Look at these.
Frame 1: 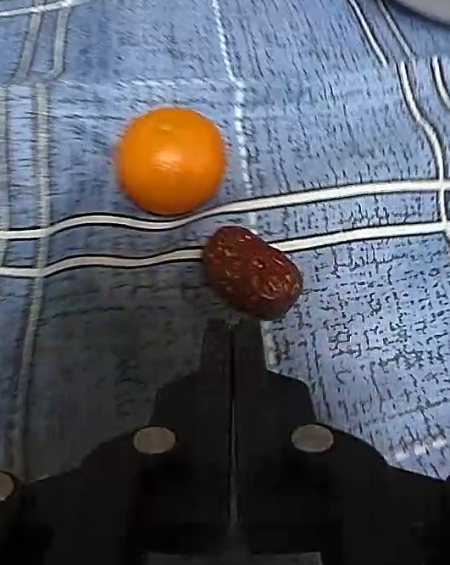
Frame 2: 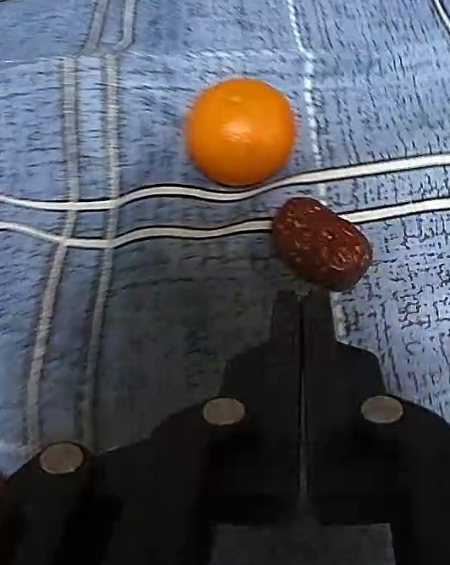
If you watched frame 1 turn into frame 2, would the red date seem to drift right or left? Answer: right
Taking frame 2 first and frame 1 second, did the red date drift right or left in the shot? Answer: left
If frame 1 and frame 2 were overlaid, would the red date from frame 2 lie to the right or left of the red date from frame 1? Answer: right
